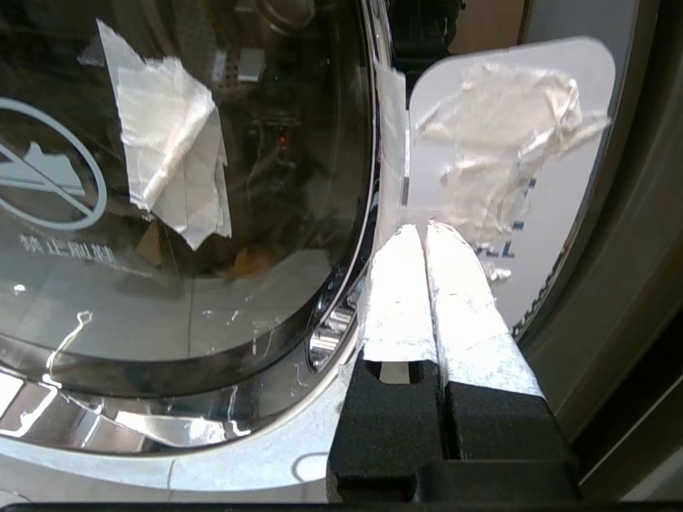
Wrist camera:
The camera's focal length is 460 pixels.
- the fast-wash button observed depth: not in this picture
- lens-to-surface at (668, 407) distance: 23.4 cm
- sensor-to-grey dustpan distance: not in view
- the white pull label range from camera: 14.7 cm
